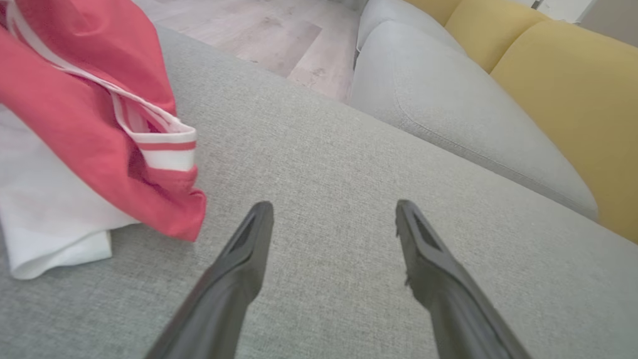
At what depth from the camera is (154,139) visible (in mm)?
140

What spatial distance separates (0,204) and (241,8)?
1.924 metres

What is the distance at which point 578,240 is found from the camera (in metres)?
0.340

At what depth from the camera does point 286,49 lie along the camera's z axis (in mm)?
1570

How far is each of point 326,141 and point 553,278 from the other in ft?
0.777

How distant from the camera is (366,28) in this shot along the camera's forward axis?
1.713m

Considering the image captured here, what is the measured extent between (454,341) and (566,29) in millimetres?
1532

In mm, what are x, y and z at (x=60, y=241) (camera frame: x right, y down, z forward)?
(-113, 27, 135)

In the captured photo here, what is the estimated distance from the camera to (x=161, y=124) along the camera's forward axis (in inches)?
6.06

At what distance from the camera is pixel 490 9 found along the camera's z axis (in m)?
1.754

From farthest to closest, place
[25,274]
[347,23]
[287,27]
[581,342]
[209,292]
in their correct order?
[347,23]
[287,27]
[581,342]
[25,274]
[209,292]

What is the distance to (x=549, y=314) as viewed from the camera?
0.220 meters

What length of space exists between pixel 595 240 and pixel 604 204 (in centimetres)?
44.8

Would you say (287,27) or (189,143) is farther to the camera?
(287,27)

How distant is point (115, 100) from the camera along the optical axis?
0.560ft

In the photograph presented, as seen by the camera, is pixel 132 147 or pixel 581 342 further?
pixel 581 342

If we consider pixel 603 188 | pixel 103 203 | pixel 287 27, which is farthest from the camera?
pixel 287 27

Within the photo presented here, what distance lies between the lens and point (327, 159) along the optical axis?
0.265m

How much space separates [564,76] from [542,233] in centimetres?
98.1

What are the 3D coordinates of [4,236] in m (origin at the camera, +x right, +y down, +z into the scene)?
(-0.140, 0.026, 0.136)

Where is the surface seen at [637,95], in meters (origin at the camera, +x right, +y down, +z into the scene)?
(0.803, -0.215, 0.710)

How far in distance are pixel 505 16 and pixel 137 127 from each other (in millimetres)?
1924

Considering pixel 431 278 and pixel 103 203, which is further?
pixel 103 203
